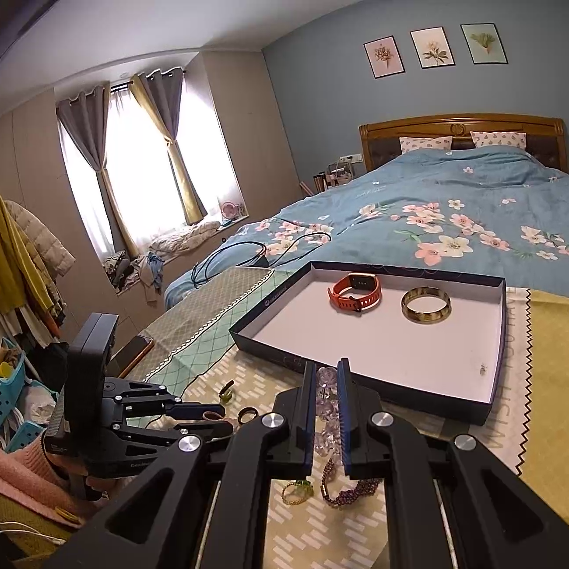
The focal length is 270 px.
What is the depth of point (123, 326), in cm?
166.2
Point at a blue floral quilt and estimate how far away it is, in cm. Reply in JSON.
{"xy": [477, 210], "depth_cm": 77.2}
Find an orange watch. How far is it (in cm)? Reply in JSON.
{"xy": [360, 281], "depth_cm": 37.2}
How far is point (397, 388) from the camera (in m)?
0.199
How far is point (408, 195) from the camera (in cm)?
89.8
